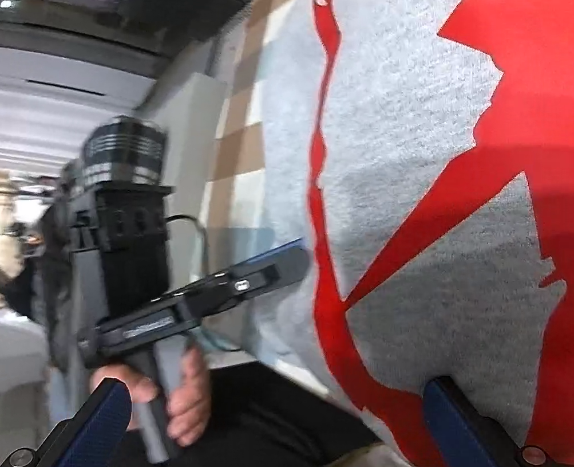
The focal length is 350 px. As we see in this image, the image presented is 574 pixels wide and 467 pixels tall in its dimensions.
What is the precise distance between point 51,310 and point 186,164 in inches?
72.45

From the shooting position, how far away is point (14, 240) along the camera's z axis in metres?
3.044

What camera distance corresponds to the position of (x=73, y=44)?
1869 mm

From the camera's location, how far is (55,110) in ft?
7.853

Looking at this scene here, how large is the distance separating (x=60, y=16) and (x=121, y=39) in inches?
18.55

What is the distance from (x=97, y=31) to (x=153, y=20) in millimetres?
495

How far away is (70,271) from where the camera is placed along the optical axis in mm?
1562

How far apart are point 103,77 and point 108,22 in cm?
64.0

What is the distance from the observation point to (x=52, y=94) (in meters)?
2.331

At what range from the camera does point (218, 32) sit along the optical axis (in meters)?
1.815

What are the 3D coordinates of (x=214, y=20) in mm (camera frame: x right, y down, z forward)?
(-394, -1218, 1728)

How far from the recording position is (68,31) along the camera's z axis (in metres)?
1.730

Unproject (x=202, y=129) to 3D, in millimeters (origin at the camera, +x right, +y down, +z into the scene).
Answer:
(-111, -141, 453)

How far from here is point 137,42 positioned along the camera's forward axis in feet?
6.529

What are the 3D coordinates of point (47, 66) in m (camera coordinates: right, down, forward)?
(-1.770, -1.330, 2.018)

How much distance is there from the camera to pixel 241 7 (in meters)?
1.612
